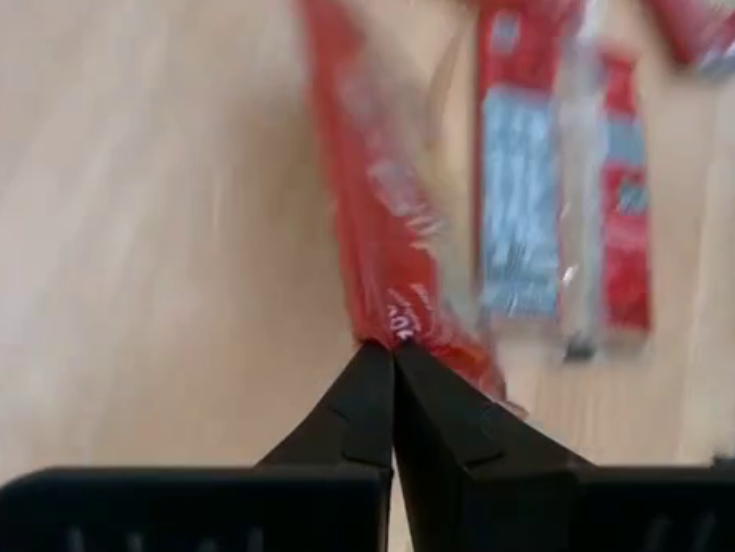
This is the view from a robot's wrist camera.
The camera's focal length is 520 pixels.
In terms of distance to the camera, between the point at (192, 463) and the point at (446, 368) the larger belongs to the point at (192, 463).
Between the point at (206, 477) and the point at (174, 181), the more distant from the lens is the point at (174, 181).
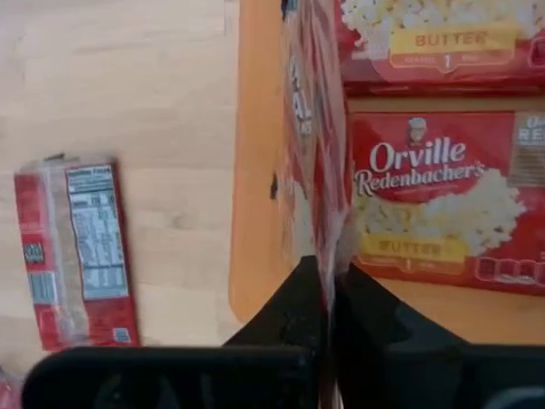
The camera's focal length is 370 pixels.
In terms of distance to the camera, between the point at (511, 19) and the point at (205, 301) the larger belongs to the point at (205, 301).
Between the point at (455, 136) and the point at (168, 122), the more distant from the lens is the point at (168, 122).
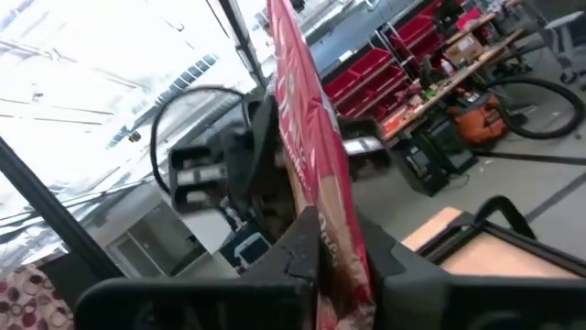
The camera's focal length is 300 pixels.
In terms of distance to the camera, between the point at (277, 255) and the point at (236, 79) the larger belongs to the point at (236, 79).
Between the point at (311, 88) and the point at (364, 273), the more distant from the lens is the point at (311, 88).
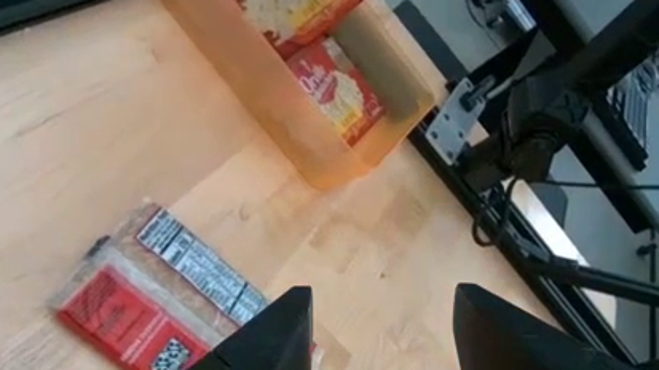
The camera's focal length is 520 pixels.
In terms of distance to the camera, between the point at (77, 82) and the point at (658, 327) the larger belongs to the point at (658, 327).
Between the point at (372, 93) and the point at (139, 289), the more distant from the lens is the point at (372, 93).
